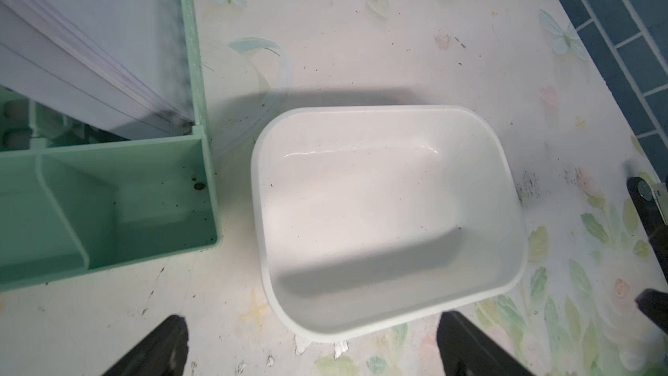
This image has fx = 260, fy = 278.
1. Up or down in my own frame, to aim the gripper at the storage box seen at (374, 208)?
Down.
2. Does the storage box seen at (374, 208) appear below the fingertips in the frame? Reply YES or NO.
NO.
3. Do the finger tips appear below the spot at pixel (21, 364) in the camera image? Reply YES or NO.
NO.
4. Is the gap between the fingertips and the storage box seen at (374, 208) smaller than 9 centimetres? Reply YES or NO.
NO.
